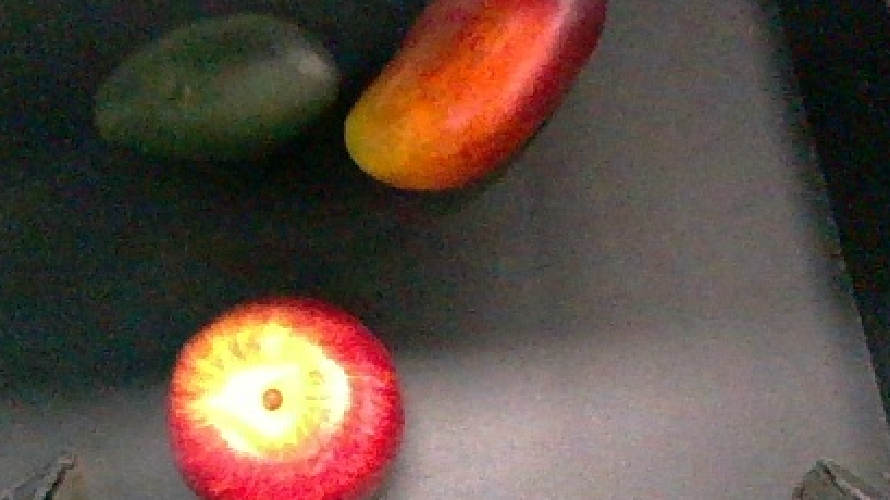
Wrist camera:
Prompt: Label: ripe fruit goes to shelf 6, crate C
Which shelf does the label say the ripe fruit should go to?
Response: Shelf 6.

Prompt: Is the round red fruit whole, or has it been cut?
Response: It looks whole and uncut.

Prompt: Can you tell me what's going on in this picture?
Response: Three pieces of fruit, or things that look like fruit, lie on a plain grey surface that is partly in shadow. One is round, red and yellow like an apple, one is long and red-orange like a mango, and one is a dull green oval. The tips of a gripper show at the bottom corners.

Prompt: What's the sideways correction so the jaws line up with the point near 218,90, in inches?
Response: 2.6 to the left

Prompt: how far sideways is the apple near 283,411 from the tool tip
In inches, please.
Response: 1.4 to the left

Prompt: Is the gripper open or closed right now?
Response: It's open.

